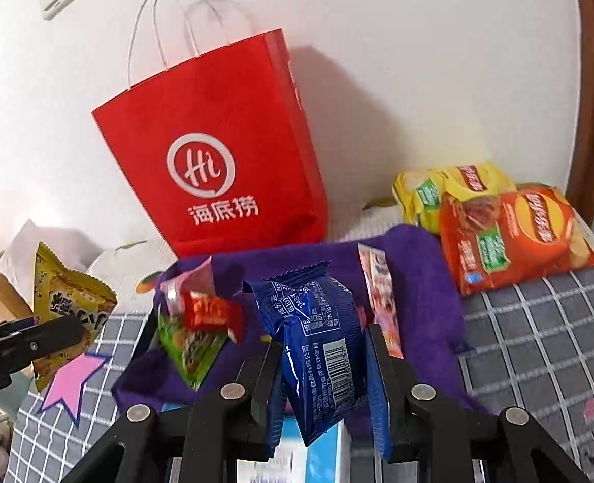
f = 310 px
Question: Which of the spot at pixel (x=240, y=96) and the spot at pixel (x=440, y=352) is the camera farther from?
Answer: spot at pixel (x=240, y=96)

Question: depth of the spot at pixel (x=187, y=346)
Measure in inches.
Answer: 11.7

Question: Check whether the distance from the camera to the spot at pixel (x=361, y=64) exceeds 33 inches.
Answer: no

Question: How far away does the spot at pixel (x=152, y=346) sit from the point where this was shot (inches)?
Answer: 13.1

Question: Estimate how far from the lens the spot at pixel (x=161, y=169) is. Measure in inches.
Answer: 13.5

Question: Distance of the spot at pixel (x=312, y=59) from the lens (inches)?
Answer: 14.2

Question: Any idea how far the spot at pixel (x=187, y=346) is from the spot at pixel (x=152, y=346) (inches)?
Answer: 2.8

